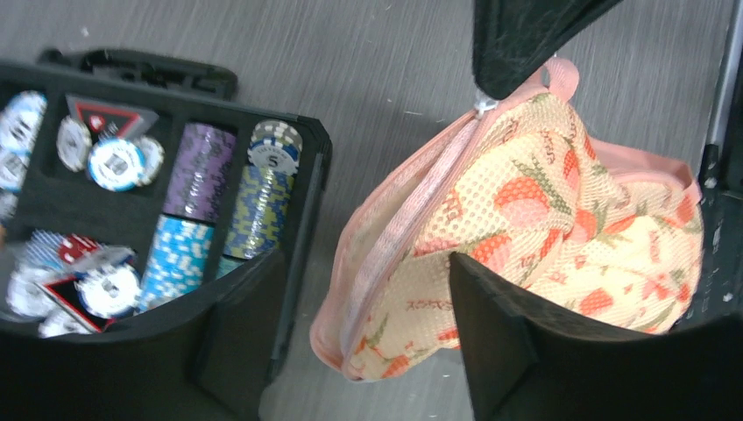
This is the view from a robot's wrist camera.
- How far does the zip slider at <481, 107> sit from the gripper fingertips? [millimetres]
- 70 mm
